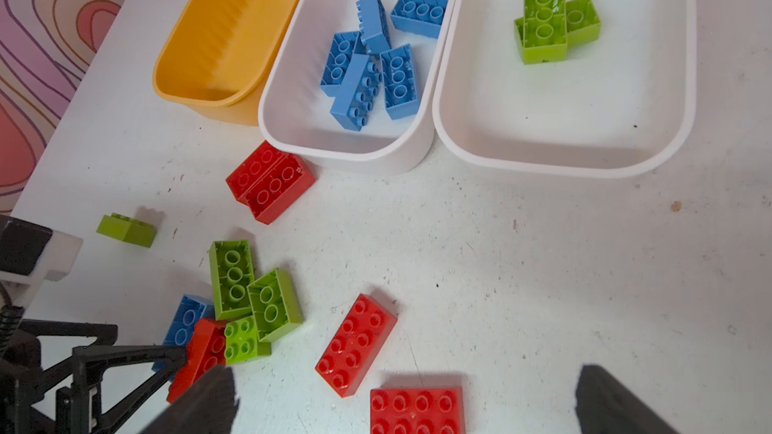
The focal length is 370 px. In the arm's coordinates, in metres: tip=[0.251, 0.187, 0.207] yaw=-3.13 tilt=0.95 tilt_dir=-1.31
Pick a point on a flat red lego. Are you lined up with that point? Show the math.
Flat red lego: at (417, 417)
Where the gripper would land if it went straight down: (491, 368)
Error right in the picture ≈ -0.050 m
Error up in the picture ≈ -0.027 m
Picture right, in the arm's axes = (cos(yaw), sin(yaw)) = (cos(-3.13), sin(-3.13)) = (-1.000, -0.012)
Picture up, in the arm's axes = (-sin(yaw), cos(yaw)) = (0.012, -1.000)
Move = error right × picture right + error up × picture up = -0.050 × (-1.000, -0.012) + (-0.027) × (0.012, -1.000) = (0.050, 0.028) m
Target = tip + move = (0.251, 0.187) + (0.050, 0.028) = (0.301, 0.215) m
Distance to move = √(0.050² + 0.028²) = 0.057 m
Lined up (within 0.02 m)? 0.057 ≥ 0.02, so no
